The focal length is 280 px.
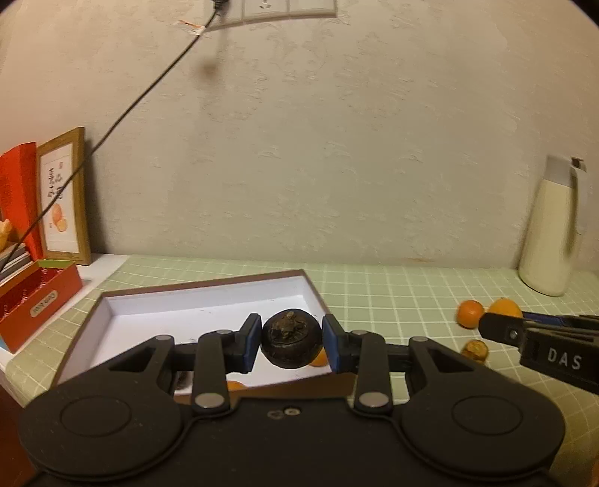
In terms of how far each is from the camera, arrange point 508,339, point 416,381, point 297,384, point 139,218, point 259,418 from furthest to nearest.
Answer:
point 139,218 → point 297,384 → point 508,339 → point 416,381 → point 259,418

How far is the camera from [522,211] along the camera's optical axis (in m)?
0.451

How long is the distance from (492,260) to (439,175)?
235 millimetres

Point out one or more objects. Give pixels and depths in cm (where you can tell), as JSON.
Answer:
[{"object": "brownish fruit", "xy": [474, 350], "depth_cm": 26.6}, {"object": "dark brown mangosteen", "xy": [291, 337], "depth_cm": 13.5}, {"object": "cable", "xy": [115, 125]}]

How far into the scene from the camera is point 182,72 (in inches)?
17.54

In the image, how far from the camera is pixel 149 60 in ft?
1.429

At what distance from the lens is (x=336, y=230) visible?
21.18 inches

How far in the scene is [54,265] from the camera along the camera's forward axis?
17.88 inches

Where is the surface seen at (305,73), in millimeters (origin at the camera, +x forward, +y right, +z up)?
(428, 21, 325)

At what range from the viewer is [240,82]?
44.7cm

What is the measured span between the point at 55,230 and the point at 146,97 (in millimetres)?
444

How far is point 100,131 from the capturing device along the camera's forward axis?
1.676ft

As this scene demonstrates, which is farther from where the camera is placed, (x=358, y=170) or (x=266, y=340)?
(x=358, y=170)

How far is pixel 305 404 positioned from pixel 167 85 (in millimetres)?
613

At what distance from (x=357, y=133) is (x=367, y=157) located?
49mm

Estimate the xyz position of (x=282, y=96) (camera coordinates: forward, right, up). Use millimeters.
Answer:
(450, -21, 286)

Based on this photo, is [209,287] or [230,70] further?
[230,70]

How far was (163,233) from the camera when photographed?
593 millimetres
